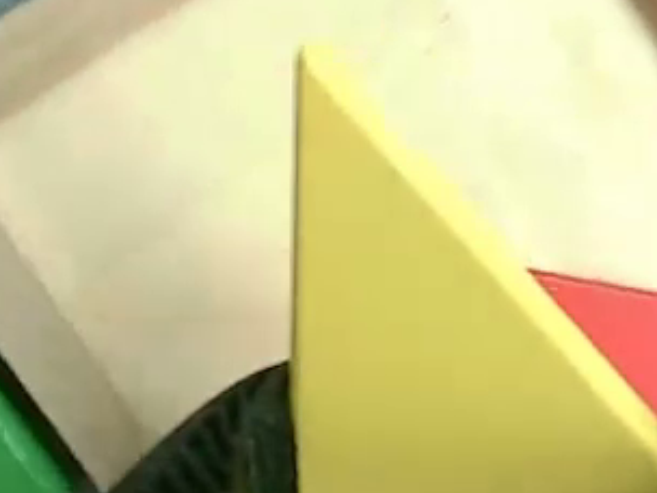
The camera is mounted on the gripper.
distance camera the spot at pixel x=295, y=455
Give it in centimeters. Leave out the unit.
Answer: 11.3
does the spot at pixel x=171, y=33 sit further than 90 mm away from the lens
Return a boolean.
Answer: true
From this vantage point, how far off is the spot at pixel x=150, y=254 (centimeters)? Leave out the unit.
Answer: 14.6
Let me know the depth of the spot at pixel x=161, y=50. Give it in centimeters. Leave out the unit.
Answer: 14.6
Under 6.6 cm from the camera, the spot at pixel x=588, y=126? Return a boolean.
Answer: false
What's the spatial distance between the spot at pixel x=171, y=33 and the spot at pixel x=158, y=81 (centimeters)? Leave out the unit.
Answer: 0.7
